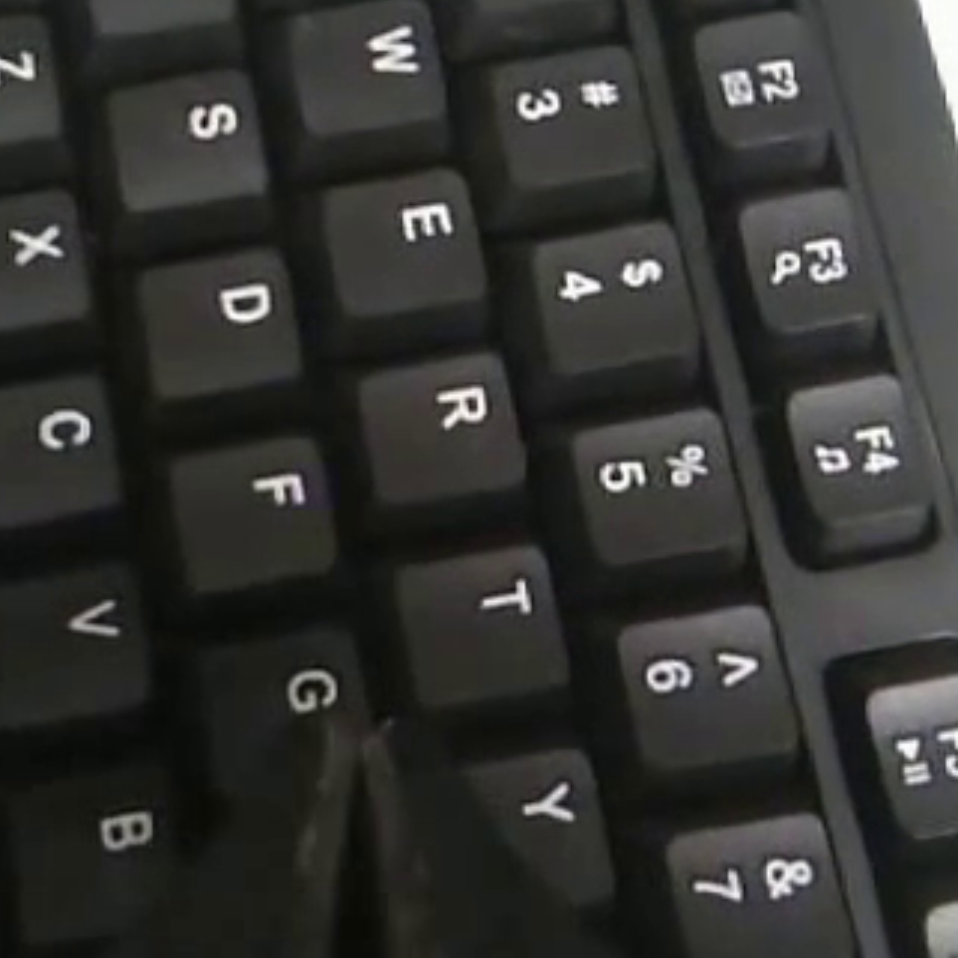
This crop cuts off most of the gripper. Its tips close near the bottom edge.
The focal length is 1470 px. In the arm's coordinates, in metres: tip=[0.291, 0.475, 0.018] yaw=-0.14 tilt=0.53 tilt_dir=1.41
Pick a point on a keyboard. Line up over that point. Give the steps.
Keyboard: pixel (165, 302)
Going straight down, the gripper lands at: (351, 898)
Offset right in the image ≈ -0.019 m
Offset up in the image ≈ 0.055 m
Image right, in the arm's axes = (cos(yaw), sin(yaw)) = (cos(-0.14), sin(-0.14)) = (0.990, -0.140)
Image up, in the arm's axes = (-sin(yaw), cos(yaw)) = (0.140, 0.990)
Move = offset right × image right + offset up × image up = -0.019 × (0.990, -0.140) + 0.055 × (0.140, 0.990) = (-0.011, 0.057) m
New position = tip + move = (0.291, 0.475) + (-0.011, 0.057) = (0.280, 0.532) m
Length of the move = √((-0.011)² + 0.057²) = 0.058 m
Lined up already (within 0.02 m)? 0.058 ≥ 0.02, so no
